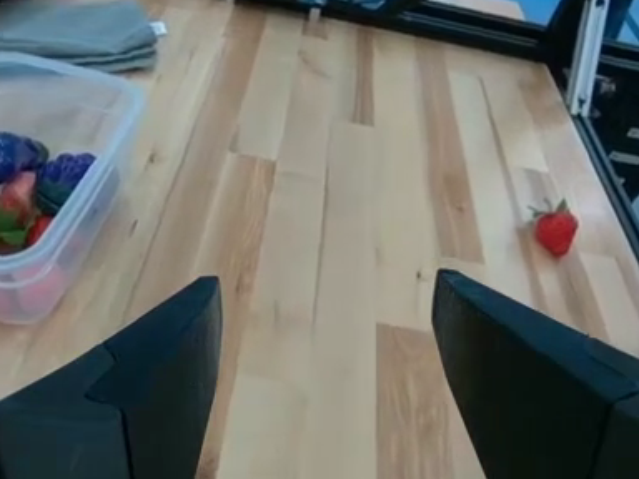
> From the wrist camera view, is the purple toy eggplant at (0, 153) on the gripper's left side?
Yes
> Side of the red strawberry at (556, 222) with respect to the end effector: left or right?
right
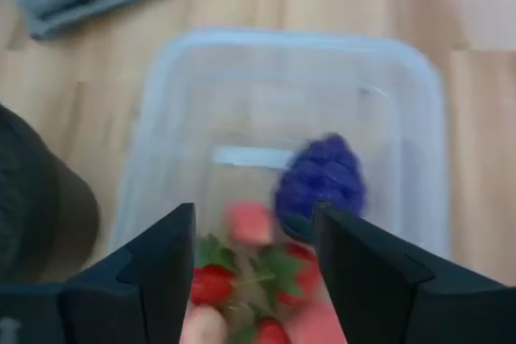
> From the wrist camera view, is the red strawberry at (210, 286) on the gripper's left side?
Yes
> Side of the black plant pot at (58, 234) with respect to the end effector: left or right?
left
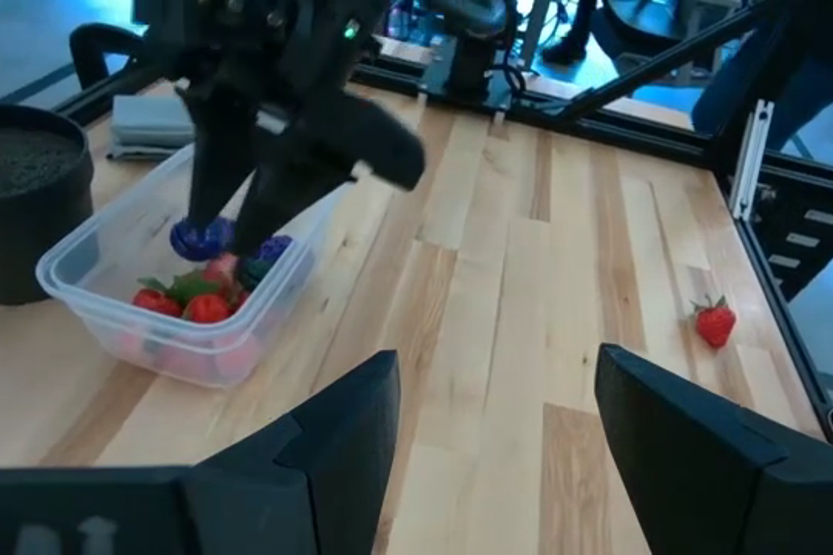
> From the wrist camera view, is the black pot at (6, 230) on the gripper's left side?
Yes
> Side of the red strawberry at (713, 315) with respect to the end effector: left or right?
right
